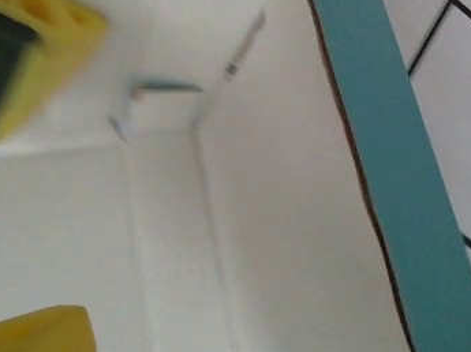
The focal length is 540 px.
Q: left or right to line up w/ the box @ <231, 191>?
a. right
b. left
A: b
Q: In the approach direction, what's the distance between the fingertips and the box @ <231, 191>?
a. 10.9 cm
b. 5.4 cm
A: a
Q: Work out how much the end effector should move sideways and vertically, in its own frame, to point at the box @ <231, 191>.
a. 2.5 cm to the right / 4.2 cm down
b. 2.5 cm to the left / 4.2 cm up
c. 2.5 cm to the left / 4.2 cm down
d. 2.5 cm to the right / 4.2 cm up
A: c
